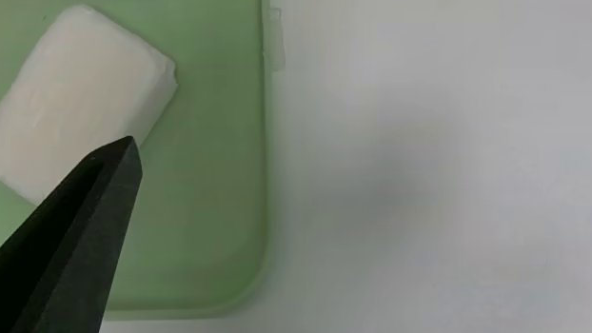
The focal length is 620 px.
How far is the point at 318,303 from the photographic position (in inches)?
10.59

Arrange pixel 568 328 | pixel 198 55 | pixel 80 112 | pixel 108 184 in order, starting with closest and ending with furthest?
pixel 108 184 < pixel 568 328 < pixel 80 112 < pixel 198 55

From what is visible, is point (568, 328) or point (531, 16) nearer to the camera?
point (568, 328)

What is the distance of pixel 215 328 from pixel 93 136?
99 millimetres

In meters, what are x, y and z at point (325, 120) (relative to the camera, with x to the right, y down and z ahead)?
(0.014, -0.021, 0.282)

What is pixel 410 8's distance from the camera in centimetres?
28.3

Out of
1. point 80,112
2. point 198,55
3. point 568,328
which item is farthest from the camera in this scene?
point 198,55

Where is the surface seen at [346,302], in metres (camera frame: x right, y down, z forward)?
(0.022, 0.059, 0.267)

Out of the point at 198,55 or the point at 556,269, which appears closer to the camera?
the point at 556,269

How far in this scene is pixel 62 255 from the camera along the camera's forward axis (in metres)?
0.087

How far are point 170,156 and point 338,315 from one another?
0.106 m

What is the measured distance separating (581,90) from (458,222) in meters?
0.078

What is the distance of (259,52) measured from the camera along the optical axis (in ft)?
0.955

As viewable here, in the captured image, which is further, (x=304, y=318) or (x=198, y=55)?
(x=198, y=55)

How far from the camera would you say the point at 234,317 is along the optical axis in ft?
0.899

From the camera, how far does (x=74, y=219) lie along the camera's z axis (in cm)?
9.5

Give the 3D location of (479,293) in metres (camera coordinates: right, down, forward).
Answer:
(0.078, 0.054, 0.257)

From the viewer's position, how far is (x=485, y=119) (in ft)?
0.883

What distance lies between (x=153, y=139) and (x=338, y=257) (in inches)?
4.05

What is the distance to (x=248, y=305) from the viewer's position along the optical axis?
27.4 cm

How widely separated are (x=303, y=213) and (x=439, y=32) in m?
0.102

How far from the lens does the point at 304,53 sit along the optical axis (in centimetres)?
28.9

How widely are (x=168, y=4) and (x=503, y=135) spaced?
0.169 m
